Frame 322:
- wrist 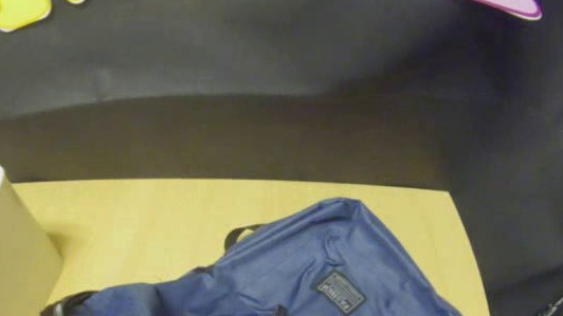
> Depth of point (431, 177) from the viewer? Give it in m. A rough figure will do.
about 0.46 m
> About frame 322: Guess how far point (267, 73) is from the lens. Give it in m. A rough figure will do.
about 0.40 m
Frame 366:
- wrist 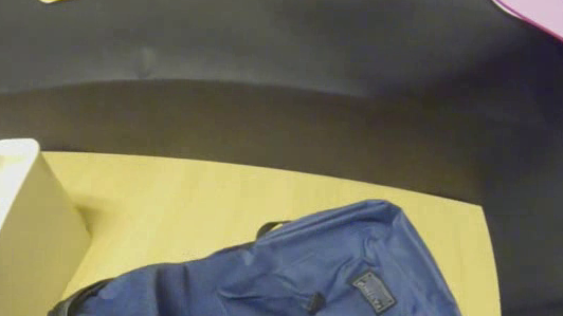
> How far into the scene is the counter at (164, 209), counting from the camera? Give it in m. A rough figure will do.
about 0.45 m
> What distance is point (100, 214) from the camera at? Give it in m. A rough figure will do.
about 0.45 m
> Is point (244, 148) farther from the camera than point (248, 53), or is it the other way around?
point (244, 148)
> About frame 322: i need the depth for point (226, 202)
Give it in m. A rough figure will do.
about 0.47 m
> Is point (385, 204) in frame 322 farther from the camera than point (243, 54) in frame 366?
yes
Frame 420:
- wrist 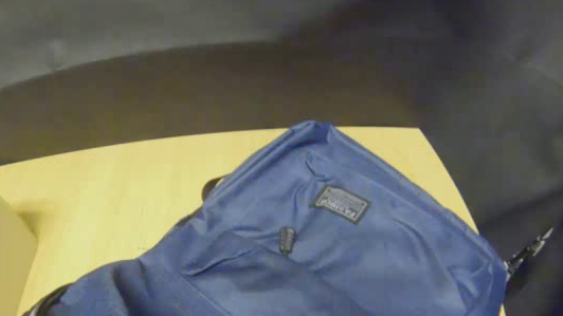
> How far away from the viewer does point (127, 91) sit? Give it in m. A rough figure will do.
about 0.42 m
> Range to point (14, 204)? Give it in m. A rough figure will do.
about 0.40 m
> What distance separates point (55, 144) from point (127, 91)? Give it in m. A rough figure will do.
about 0.18 m
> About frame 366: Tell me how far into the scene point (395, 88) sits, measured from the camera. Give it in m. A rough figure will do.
about 0.38 m
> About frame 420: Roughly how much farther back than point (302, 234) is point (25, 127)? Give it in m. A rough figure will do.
about 0.15 m
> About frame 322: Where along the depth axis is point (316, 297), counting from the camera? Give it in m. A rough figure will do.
about 0.30 m
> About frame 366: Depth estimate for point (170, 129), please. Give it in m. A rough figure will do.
about 0.49 m
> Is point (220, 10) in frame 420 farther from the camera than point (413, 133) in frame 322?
no
